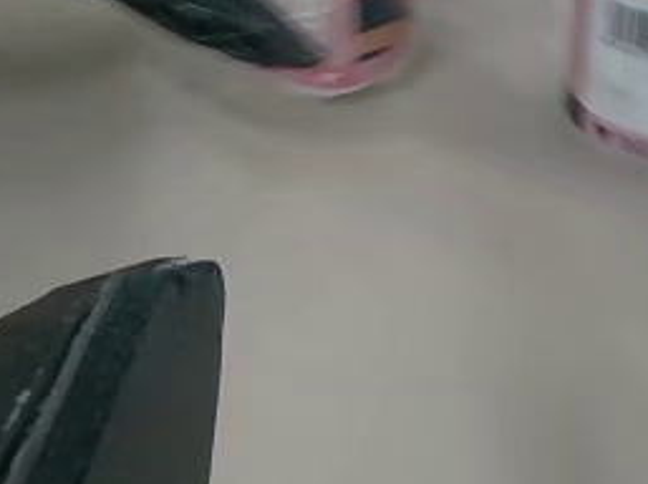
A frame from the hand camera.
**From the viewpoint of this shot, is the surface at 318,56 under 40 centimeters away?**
yes

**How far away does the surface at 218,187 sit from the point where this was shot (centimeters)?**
Roughly 28.6 centimeters from the viewpoint.

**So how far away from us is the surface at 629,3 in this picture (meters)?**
Somewhere near 0.252 meters.

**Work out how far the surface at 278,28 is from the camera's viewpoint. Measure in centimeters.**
Depth: 28.9 centimeters.

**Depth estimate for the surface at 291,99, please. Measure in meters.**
I'd say 0.320 meters.

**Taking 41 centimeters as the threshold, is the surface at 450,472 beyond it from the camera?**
no

